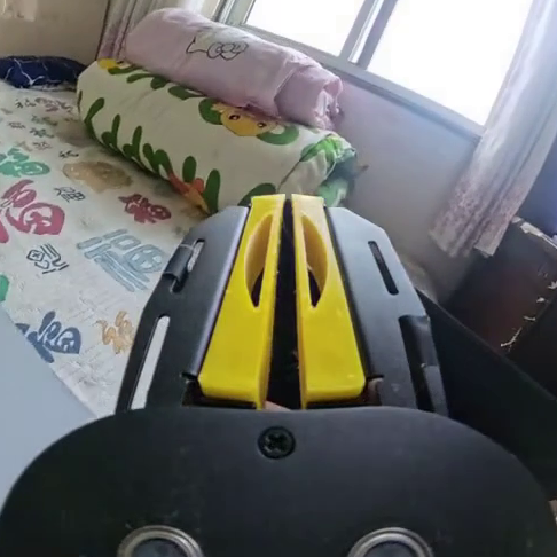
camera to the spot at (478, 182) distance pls The depth of the spot at (478, 182) is 1232 millimetres.
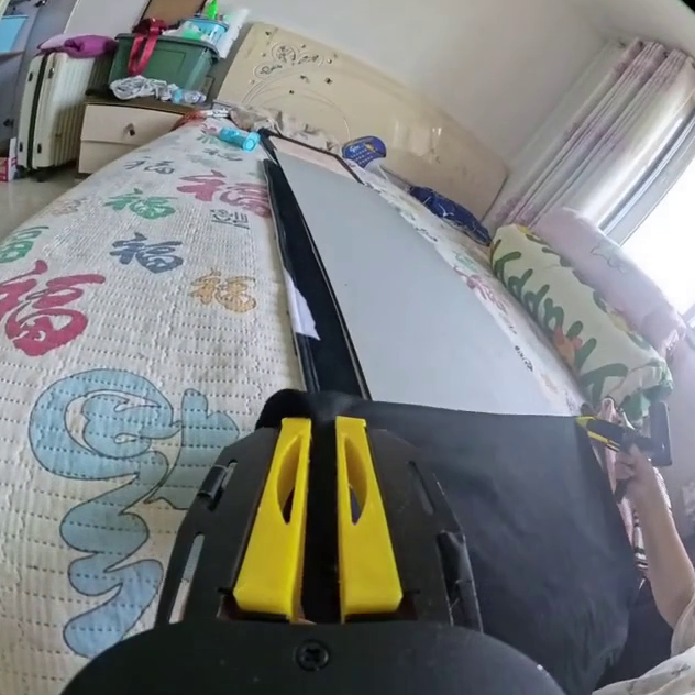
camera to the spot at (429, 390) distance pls The depth of the spot at (429, 390) is 411 millimetres.
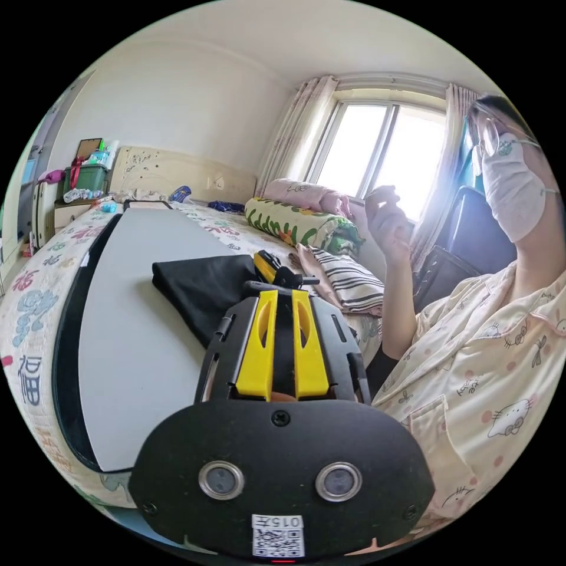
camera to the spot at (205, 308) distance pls The depth of the spot at (205, 308) is 329 millimetres.
